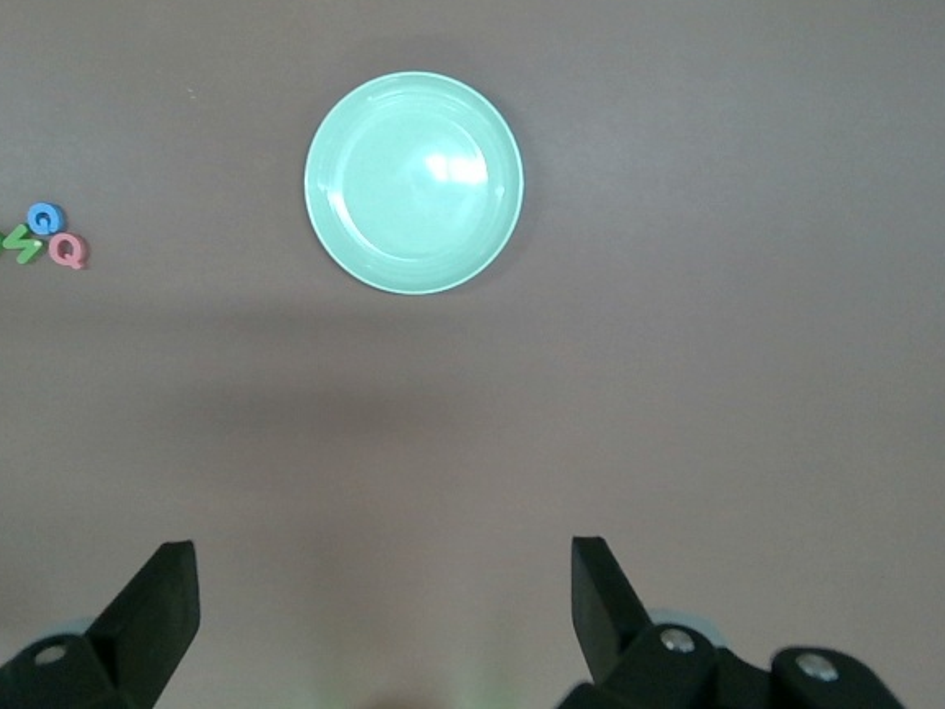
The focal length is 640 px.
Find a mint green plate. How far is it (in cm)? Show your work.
Location: (413, 161)
Edge pixels: (414, 72), (414, 293)
Apparent size = 293 − 72 = 221 px
Actual size ≈ 20.0 cm
Distance = focal length × actual size / apparent size = 640 × 20.0 / 221 = 57.9 cm
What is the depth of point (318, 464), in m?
0.647
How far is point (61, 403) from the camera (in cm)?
65.3
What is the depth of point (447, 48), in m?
0.577
